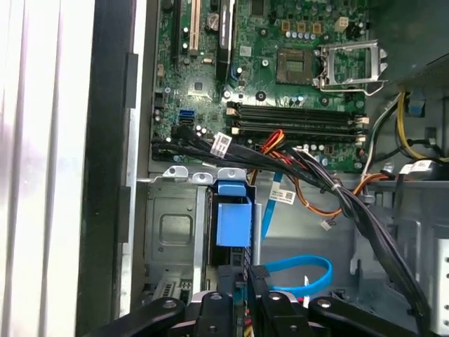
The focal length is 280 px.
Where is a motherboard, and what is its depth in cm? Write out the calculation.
Pixel: (240, 64)
Opposite edges: (155, 86), (350, 86)
Span in the image = 350 - 155 = 195 px
Physical span ≈ 22.3 cm
Depth = focal length · physical span / span in the image = 280 · 22.3 / 195 = 32.0 cm
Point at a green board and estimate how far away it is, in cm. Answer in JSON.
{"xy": [256, 48], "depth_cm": 31.9}
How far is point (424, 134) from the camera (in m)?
0.339
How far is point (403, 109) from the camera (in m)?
0.307
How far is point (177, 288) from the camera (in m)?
0.293
